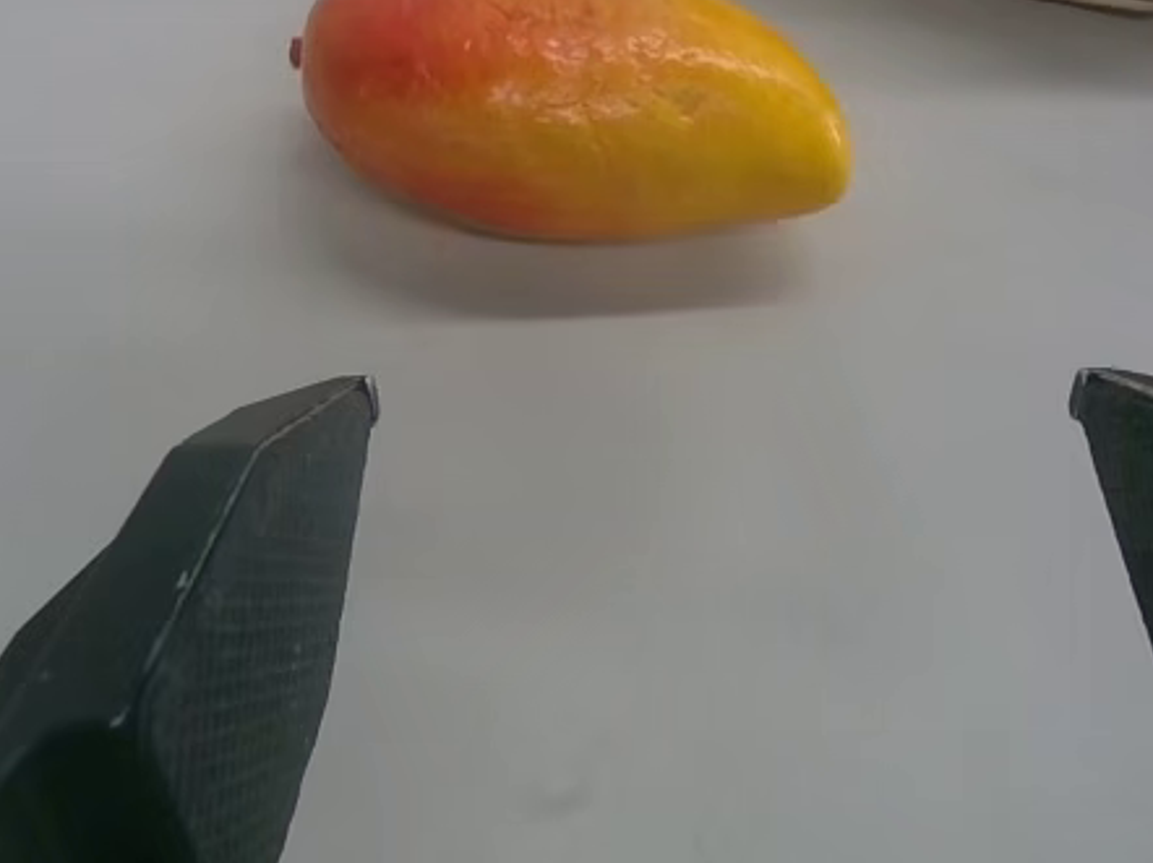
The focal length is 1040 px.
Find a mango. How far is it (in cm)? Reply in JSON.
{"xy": [549, 100], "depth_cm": 19.0}
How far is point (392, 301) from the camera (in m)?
0.210
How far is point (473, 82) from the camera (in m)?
0.191
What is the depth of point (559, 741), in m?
0.158
